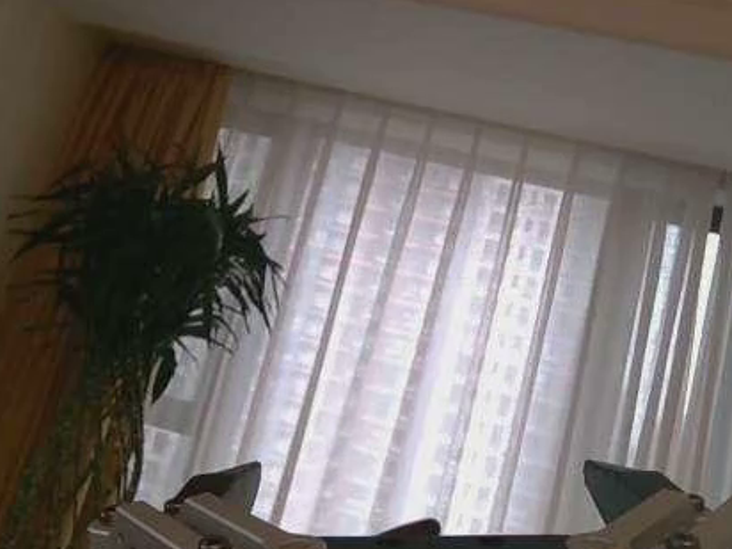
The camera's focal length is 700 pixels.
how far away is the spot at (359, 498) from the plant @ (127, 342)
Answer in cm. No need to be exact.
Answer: 103 cm.
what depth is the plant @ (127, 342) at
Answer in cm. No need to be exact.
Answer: 192 cm.
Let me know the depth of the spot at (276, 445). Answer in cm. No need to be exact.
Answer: 255 cm.
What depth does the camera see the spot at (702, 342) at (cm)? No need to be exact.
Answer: 252 cm.
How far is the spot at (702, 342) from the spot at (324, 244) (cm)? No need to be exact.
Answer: 146 cm.
